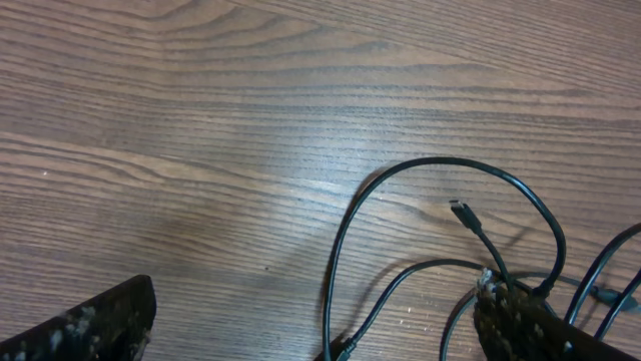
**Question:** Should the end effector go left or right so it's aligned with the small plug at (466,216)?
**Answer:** Right, no doubt.

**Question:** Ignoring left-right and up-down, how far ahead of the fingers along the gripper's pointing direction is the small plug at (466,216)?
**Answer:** 14.9 cm ahead.

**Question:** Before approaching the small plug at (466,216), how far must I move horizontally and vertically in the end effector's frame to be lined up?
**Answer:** Shift 11.6 cm right and 6.7 cm down.

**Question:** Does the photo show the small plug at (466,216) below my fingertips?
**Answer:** No.

